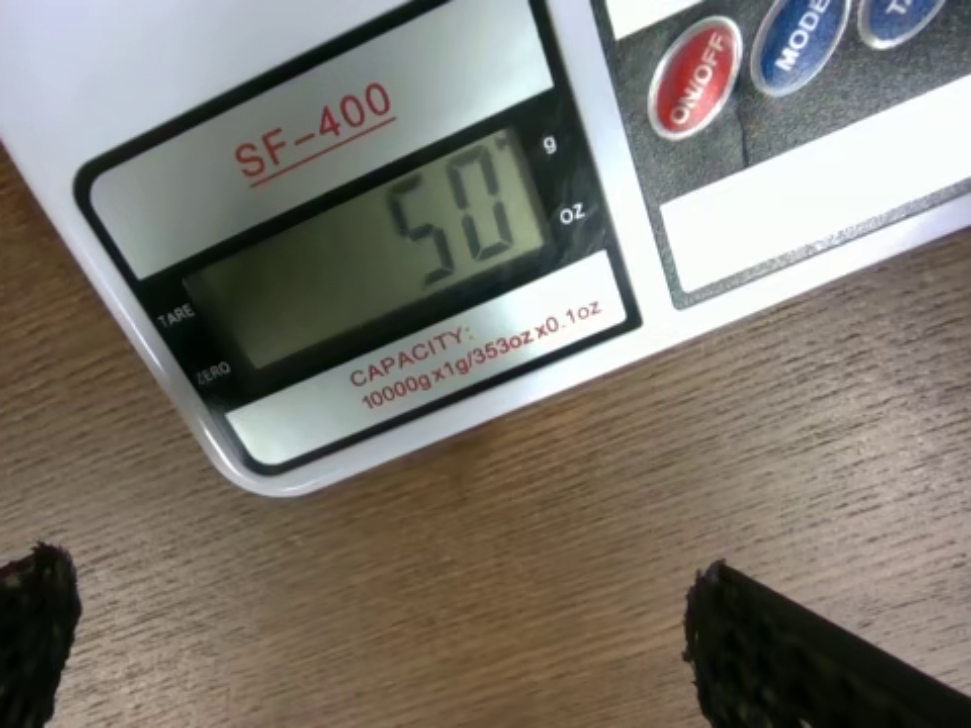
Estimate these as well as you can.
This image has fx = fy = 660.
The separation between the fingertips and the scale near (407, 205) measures 6 cm.
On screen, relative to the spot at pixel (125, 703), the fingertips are higher.
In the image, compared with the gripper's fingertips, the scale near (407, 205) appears higher.
